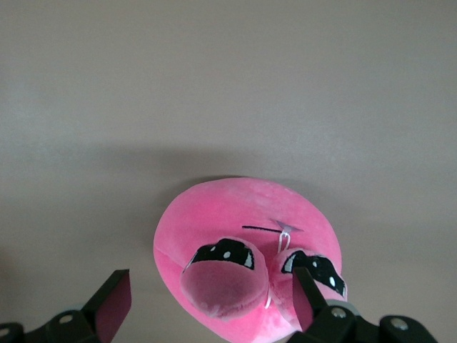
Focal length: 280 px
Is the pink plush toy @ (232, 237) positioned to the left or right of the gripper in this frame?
right
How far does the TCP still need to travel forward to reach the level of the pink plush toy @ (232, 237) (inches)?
2.3
